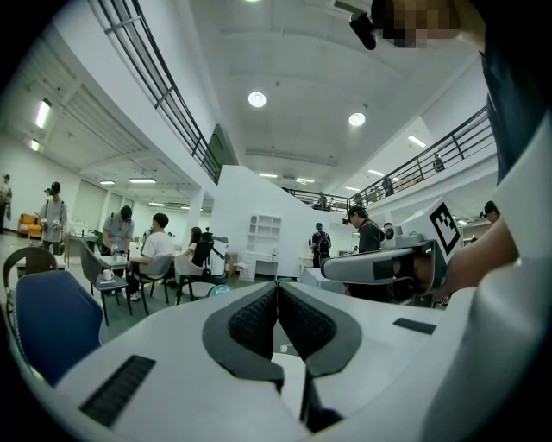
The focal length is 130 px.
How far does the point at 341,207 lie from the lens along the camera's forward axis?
22.171 ft

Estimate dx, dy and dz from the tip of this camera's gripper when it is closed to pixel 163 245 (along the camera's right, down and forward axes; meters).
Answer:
(-1.537, 0.299, 1.304)

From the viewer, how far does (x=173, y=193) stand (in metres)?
4.893

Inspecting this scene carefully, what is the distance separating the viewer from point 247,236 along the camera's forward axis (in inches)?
164.48

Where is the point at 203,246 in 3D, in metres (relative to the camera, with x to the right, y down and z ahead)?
(-1.423, 0.521, 2.295)

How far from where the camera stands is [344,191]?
31.777ft

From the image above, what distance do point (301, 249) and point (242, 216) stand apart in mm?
2304

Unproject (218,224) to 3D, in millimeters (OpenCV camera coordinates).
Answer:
(-1957, 151, 4165)

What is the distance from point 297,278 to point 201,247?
3.139m

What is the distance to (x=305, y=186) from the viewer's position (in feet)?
32.198

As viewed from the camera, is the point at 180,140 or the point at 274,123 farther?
the point at 274,123

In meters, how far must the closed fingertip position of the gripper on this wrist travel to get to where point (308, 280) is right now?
1.795

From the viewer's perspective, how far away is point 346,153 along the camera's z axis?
20.133 ft

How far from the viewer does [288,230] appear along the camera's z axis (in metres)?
4.418

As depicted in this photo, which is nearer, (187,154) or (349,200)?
(187,154)

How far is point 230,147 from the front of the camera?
5413mm

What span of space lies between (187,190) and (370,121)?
24.517 feet

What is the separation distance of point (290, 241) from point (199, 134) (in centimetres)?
434.7

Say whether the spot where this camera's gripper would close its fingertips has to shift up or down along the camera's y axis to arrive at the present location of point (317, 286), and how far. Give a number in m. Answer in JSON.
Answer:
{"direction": "down", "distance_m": 0.681}

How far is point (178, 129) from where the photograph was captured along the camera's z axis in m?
2.159

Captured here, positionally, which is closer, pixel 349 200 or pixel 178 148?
pixel 178 148

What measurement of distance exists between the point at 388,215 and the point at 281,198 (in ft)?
12.900

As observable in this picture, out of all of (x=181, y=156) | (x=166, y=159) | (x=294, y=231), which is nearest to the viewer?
(x=166, y=159)

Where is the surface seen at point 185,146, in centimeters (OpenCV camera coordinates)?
(-231.2, -186.7, 265.9)

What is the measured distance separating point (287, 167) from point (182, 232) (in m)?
7.789

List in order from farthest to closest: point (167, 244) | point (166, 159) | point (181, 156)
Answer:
point (181, 156)
point (166, 159)
point (167, 244)

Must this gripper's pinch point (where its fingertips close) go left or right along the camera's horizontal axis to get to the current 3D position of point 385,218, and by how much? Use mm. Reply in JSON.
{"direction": "right", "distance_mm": 3954}
